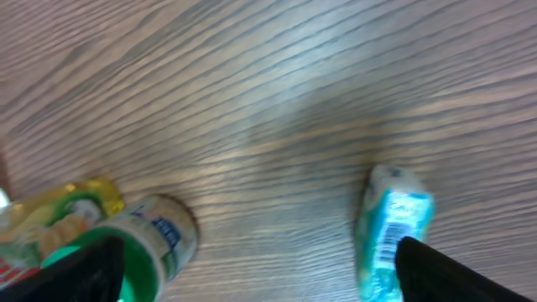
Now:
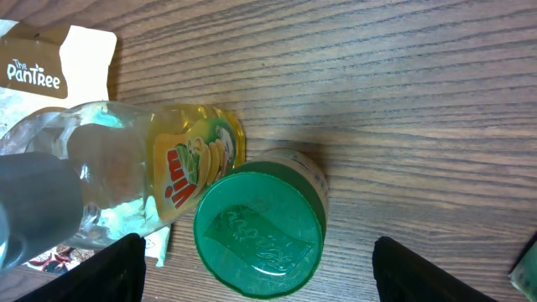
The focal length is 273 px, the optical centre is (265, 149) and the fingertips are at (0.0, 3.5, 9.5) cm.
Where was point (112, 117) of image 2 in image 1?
out of view
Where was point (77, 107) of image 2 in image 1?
out of view
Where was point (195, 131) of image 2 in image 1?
[31, 221]
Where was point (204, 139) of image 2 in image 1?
[44, 224]
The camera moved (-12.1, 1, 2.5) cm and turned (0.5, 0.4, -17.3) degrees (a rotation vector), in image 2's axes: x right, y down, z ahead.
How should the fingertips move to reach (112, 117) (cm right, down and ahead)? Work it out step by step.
Match in image 1: out of view, so can't triangulate
Depth by eye ≈ 10.6 cm
Right of the camera = (x − centre x) × depth ÷ focal length = (112 − 265) × 10.6 ÷ 273 = -5.9 cm
Down from the camera = (y − centre y) × depth ÷ focal length = (117 − 149) × 10.6 ÷ 273 = -1.2 cm
Offset = (right, down, depth) − fingertips = (-5.9, -1.2, 10.6) − (0.0, 3.5, 9.5) = (-5.9, -4.7, 1.1) cm
Between the fingers? no
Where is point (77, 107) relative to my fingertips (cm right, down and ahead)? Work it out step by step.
Match in image 1: out of view, so can't triangulate
Depth by eye ≈ 10.5 cm
Right of the camera = (x − centre x) × depth ÷ focal length = (77 − 265) × 10.5 ÷ 273 = -7.2 cm
Down from the camera = (y − centre y) × depth ÷ focal length = (107 − 149) × 10.5 ÷ 273 = -1.6 cm
Offset = (right, down, depth) − fingertips = (-7.2, -1.6, 10.5) − (0.0, 3.5, 9.5) = (-7.2, -5.1, 1.0) cm
Between the fingers? no
